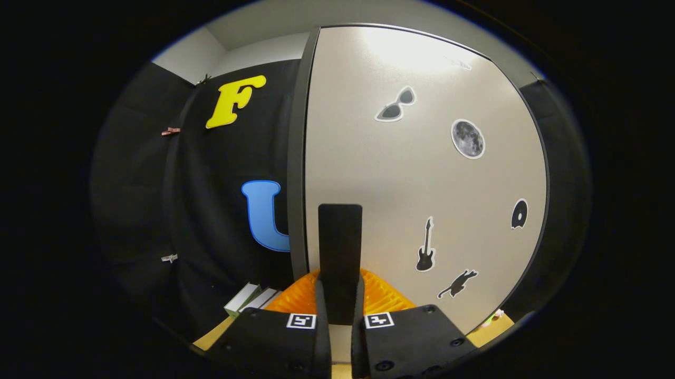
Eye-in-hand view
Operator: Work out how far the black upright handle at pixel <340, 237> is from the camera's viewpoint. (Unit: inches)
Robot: Looks like 4.3 in.
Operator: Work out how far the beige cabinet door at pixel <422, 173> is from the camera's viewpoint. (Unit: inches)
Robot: Looks like 5.3 in.
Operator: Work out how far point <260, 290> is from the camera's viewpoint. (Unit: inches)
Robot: Looks like 14.8 in.
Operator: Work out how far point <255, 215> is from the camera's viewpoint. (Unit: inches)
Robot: Looks like 22.4 in.
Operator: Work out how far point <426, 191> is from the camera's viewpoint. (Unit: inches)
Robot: Looks like 5.4 in.
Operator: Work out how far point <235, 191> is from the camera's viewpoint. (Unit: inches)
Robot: Looks like 22.5 in.
